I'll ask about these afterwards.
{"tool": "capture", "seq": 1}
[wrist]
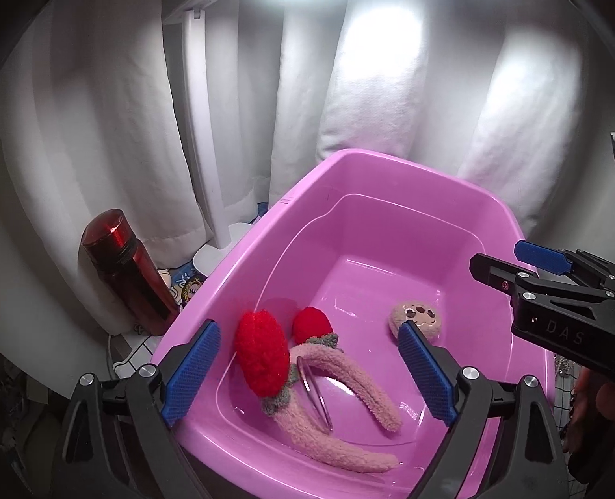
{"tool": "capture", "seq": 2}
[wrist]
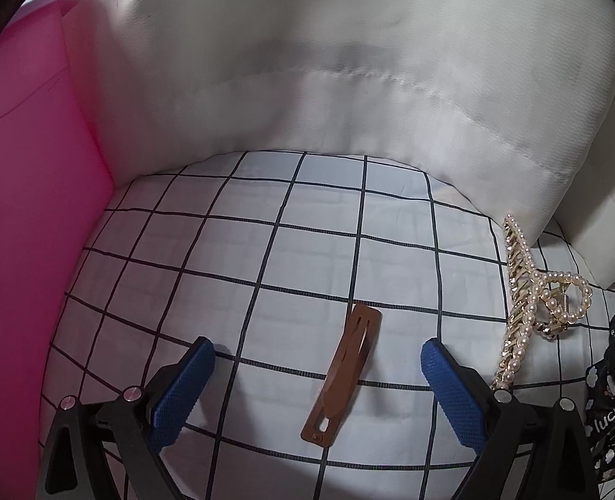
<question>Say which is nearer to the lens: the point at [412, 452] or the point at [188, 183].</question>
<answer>point at [412, 452]</answer>
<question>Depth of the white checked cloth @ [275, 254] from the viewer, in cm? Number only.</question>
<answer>13.9</answer>
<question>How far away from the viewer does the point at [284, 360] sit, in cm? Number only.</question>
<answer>10.8</answer>
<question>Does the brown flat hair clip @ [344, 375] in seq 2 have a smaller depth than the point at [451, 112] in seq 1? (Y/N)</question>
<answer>Y</answer>
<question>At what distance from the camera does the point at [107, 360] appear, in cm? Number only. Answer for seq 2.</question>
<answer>10.5</answer>
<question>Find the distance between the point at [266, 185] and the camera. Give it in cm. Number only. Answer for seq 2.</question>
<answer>17.1</answer>
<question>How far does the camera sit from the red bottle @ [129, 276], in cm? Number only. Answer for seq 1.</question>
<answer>21.9</answer>
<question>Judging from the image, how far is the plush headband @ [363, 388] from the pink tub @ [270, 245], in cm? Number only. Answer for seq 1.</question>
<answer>19.5</answer>
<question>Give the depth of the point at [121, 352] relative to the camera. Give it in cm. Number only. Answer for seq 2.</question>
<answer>10.8</answer>
